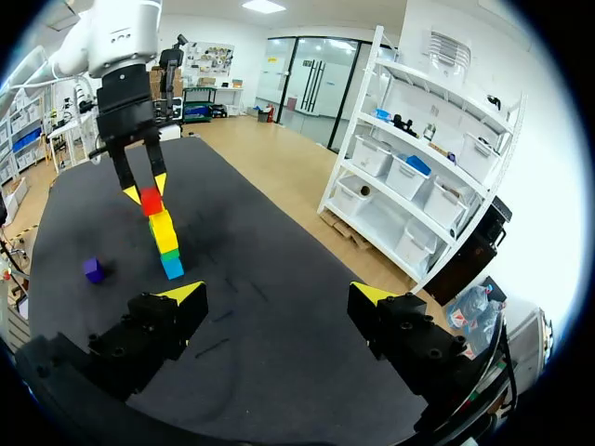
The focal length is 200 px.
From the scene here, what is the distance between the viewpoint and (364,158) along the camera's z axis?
131.9cm

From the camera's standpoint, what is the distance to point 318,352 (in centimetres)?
24.1

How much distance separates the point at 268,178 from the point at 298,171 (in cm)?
48.6

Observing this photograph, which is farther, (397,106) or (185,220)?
(397,106)

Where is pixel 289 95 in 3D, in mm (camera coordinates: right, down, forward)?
(108, -2533, 3548)

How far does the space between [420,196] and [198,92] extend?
3.920 m

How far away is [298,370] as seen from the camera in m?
0.214

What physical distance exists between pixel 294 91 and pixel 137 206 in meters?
4.016

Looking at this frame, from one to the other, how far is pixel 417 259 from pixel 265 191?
149.2 centimetres

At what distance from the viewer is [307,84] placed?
3.168 m

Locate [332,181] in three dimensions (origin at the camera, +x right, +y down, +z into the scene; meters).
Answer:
(0.405, -0.295, 1.615)

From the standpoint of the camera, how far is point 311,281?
34.7cm

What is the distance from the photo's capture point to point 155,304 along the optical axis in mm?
61

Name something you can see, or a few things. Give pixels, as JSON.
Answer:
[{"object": "purple cube", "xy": [94, 269]}]

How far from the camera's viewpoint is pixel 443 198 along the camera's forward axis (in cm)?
95.5

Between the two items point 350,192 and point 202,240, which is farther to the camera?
point 350,192

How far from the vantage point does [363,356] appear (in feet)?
0.790

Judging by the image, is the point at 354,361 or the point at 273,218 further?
the point at 273,218
